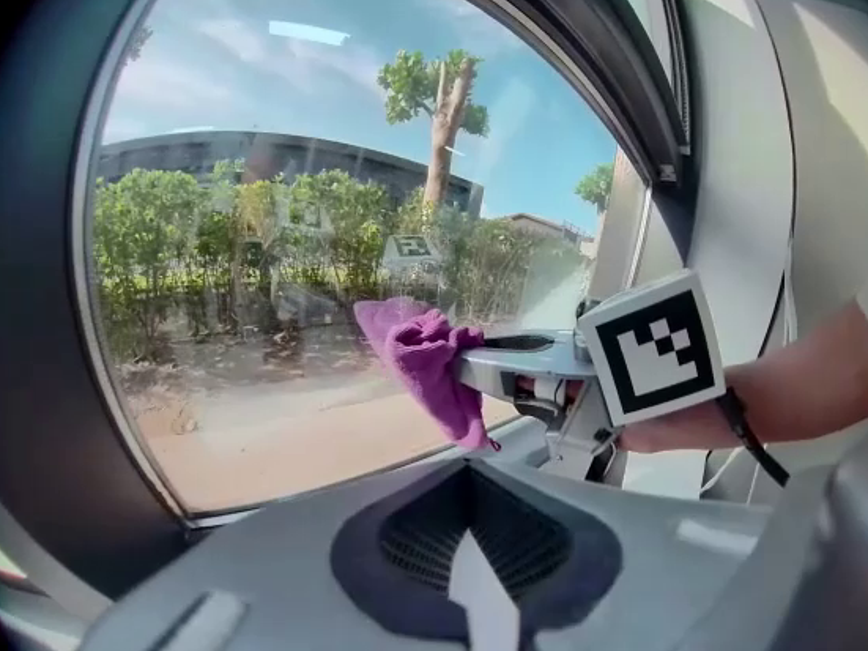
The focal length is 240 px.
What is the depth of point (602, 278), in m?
0.63
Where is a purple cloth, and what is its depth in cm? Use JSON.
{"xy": [415, 339], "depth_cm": 19.2}
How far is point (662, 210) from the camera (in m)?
0.45
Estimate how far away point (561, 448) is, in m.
0.15
